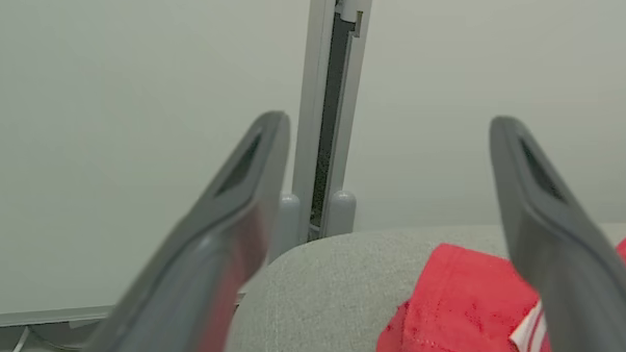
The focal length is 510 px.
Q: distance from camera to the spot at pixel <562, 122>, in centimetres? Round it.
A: approx. 74 centimetres
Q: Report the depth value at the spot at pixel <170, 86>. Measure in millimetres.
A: approx. 616 millimetres
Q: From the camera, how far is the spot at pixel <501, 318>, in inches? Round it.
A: approx. 11 inches
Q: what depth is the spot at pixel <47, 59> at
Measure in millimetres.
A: approx. 580 millimetres
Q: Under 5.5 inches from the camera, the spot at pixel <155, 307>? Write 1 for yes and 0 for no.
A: 1
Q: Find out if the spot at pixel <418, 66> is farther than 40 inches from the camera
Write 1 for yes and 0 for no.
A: 0
